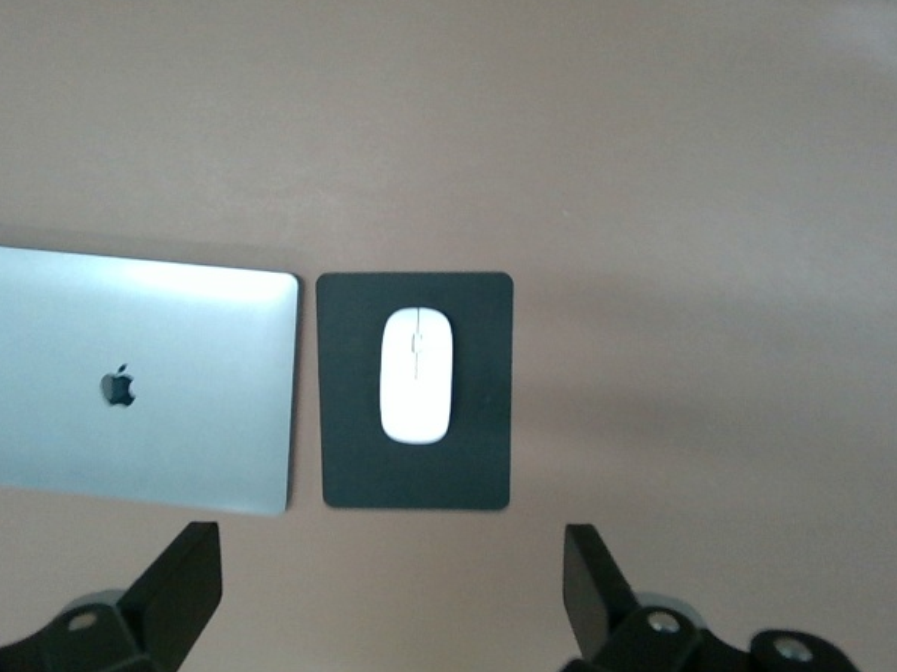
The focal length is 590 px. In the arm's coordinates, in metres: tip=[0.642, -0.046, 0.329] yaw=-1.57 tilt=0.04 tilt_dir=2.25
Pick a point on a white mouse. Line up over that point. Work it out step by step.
White mouse: pixel (418, 338)
Where the gripper would land: (427, 366)
Gap right in the picture ≈ -0.006 m
Gap up in the picture ≈ 0.023 m
Picture right, in the arm's axes = (cos(yaw), sin(yaw)) = (cos(-1.57), sin(-1.57)) = (0.001, -1.000)
Picture up, in the arm's axes = (-sin(yaw), cos(yaw)) = (1.000, 0.001)
Move = gap right * picture right + gap up * picture up = -0.006 * (0.001, -1.000) + 0.023 * (1.000, 0.001) = (0.023, 0.006) m
Goal = tip + move = (0.642, -0.046) + (0.023, 0.006) = (0.665, -0.040) m
Length of the move = sqrt(0.023^2 + 0.006^2) = 0.024 m
Lined up before the move (within 0.02 m)? 0.024 >= 0.02, so no
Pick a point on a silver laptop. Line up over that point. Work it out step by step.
Silver laptop: pixel (107, 375)
Where the gripper would land: (427, 366)
Gap right in the picture ≈ -0.272 m
Gap up in the picture ≈ -0.005 m
Picture right, in the arm's axes = (cos(yaw), sin(yaw)) = (cos(-1.57), sin(-1.57)) = (0.001, -1.000)
Picture up, in the arm's axes = (-sin(yaw), cos(yaw)) = (1.000, 0.001)
Move = gap right * picture right + gap up * picture up = -0.272 * (0.001, -1.000) + (-0.005) * (1.000, 0.001) = (-0.005, 0.272) m
Goal = tip + move = (0.642, -0.046) + (-0.005, 0.272) = (0.637, 0.226) m
Length of the move = sqrt((-0.005)^2 + 0.272^2) = 0.272 m
Lined up before the move (within 0.02 m)? 0.272 >= 0.02, so no
